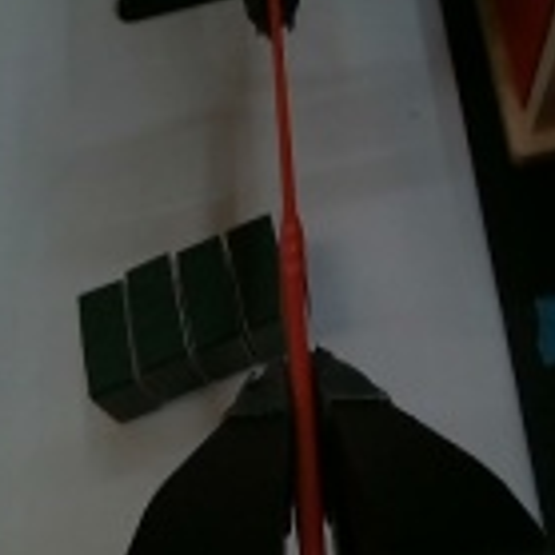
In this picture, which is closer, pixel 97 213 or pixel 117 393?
pixel 117 393

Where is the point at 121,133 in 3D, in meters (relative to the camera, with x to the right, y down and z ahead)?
(-0.081, -0.056, 0.325)

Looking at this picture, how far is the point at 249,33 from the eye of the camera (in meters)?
0.33

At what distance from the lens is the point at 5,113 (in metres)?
0.34

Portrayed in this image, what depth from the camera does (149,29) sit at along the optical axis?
0.34 metres

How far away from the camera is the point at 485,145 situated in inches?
11.62

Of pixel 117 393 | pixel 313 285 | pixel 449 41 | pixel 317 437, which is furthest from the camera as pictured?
pixel 449 41

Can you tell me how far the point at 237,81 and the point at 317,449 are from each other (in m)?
0.24

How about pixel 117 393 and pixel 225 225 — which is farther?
pixel 225 225

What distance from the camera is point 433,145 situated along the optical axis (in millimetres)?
299

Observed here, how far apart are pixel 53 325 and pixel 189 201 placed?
7.9 cm

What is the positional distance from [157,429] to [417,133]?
16.0 cm

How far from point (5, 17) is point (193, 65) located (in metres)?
0.12

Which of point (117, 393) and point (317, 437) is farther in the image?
point (117, 393)

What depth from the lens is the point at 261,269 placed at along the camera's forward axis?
25.0 cm

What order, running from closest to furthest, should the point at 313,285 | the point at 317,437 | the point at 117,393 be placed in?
the point at 317,437, the point at 117,393, the point at 313,285

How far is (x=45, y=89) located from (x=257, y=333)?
178 millimetres

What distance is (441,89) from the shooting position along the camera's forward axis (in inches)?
12.13

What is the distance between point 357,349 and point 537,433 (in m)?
0.08

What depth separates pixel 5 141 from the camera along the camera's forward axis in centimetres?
33.4

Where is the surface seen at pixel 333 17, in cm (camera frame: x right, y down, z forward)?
(2.9, -10.1, 33.0)

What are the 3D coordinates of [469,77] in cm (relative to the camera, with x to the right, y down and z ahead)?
(9.3, -7.3, 30.8)

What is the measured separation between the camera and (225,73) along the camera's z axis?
1.078 ft
